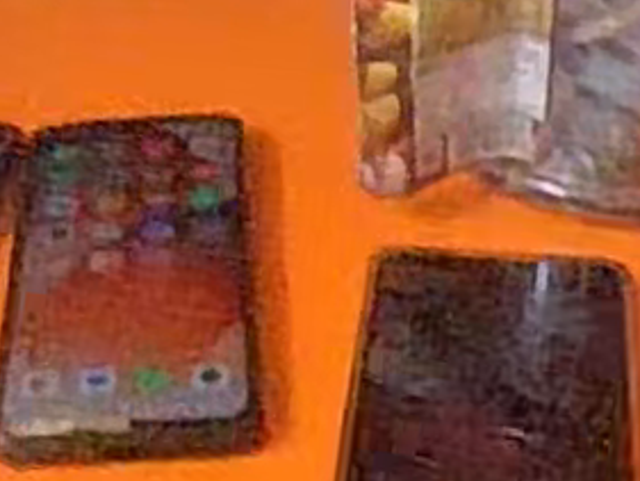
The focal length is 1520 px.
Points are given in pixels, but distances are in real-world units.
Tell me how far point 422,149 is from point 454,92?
2.1 centimetres

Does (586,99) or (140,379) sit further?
(586,99)

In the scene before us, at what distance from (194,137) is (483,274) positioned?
0.418ft

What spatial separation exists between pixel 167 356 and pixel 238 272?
0.157ft

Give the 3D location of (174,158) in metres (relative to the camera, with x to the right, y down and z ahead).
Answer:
(-0.051, -0.029, 0.531)

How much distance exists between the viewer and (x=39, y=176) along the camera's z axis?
1.732 ft

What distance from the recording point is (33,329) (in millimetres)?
460

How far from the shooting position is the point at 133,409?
0.43 m

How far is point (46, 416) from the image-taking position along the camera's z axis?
425 millimetres

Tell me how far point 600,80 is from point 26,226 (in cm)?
19.4

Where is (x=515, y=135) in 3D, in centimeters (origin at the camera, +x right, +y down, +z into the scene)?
(6.4, -3.5, 51.2)

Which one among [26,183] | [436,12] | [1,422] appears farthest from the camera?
[26,183]

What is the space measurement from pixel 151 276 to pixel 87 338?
36mm

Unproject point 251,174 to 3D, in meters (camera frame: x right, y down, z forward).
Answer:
(-0.024, -0.023, 0.526)

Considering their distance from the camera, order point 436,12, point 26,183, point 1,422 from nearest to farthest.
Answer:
point 1,422 < point 436,12 < point 26,183

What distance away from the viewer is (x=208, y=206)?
50.9 centimetres

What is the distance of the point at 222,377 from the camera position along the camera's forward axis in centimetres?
44.2

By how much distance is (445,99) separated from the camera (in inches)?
19.45

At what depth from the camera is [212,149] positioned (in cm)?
53.7

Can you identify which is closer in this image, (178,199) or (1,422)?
(1,422)

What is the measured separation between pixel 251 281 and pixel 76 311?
0.185 feet

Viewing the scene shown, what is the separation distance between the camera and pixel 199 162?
0.53m
